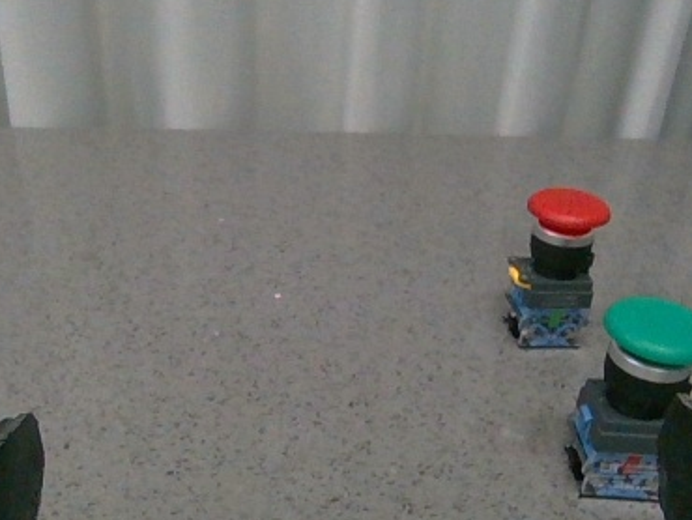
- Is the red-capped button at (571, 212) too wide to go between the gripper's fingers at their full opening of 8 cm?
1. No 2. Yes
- 1
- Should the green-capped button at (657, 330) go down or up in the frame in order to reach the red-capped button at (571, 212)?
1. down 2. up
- 2
